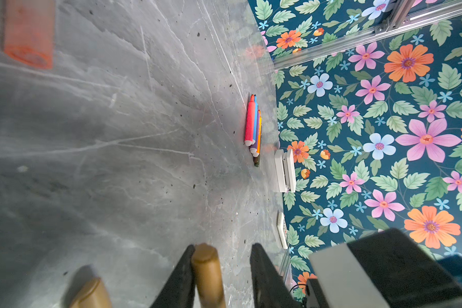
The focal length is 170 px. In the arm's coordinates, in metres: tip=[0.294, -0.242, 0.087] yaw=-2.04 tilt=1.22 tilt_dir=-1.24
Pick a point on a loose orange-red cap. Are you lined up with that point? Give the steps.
Loose orange-red cap: at (29, 35)
Where the gripper would land if lowered vertically: (133, 244)
Gap right in the picture ≈ -0.078 m
Gap up in the picture ≈ 0.094 m
Picture right, in the arm's axes = (cos(yaw), sin(yaw)) = (cos(-2.04), sin(-2.04)) = (-0.452, -0.892)
Picture up, in the arm's axes = (-sin(yaw), cos(yaw)) = (0.892, -0.452)
Move = gap right × picture right + gap up × picture up = -0.078 × (-0.452, -0.892) + 0.094 × (0.892, -0.452) = (0.119, 0.027) m
New position = tip + move = (0.294, -0.242) + (0.119, 0.027) = (0.413, -0.215) m
Distance to move = √(0.119² + 0.027²) = 0.122 m
Lined up (within 0.02 m)? 0.122 ≥ 0.02, so no
